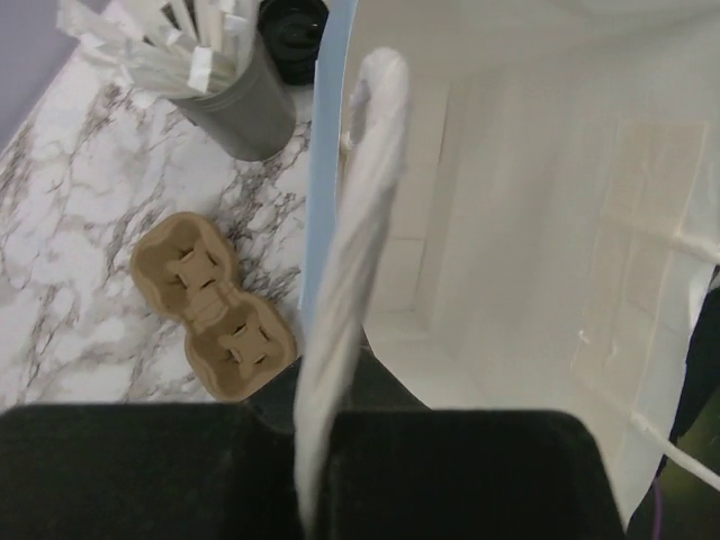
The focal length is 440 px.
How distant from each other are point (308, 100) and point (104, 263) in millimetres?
324

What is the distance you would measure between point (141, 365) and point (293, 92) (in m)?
0.380

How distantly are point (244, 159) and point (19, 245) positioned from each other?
0.311m

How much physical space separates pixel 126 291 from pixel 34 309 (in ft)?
0.405

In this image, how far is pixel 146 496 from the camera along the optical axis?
30 mm

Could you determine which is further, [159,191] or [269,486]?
[159,191]

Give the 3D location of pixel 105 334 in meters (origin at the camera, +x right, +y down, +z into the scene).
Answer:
(-0.316, 0.073, 0.535)

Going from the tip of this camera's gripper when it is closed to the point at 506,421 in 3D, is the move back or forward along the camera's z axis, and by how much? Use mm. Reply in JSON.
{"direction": "back", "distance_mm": 115}

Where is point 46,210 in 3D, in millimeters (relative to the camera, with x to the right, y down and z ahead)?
(-404, -82, 556)

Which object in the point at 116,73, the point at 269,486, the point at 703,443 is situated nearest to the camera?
the point at 269,486

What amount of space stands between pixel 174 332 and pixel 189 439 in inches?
21.35

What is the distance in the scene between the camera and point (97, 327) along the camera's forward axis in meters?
0.537

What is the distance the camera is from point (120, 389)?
527 millimetres

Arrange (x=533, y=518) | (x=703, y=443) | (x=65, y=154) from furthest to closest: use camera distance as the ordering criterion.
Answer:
(x=65, y=154), (x=703, y=443), (x=533, y=518)

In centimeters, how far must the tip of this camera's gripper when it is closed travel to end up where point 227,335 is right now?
38.4

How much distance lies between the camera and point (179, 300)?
490 mm

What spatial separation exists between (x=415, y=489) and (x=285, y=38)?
0.558 m

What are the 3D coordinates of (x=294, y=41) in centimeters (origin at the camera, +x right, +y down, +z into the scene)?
(-7.9, -26.8, 50.0)

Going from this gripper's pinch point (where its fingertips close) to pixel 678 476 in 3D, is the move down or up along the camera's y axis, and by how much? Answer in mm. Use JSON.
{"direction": "down", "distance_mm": 196}

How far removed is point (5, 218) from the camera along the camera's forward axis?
0.560 m

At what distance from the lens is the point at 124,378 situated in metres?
0.528

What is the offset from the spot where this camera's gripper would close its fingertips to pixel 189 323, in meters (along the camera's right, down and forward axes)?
(-0.178, 0.032, 0.319)

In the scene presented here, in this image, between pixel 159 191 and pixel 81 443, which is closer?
pixel 81 443

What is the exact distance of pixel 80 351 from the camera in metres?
0.536

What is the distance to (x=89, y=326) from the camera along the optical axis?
538 mm

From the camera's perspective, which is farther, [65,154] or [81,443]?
[65,154]

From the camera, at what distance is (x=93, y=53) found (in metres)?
0.327
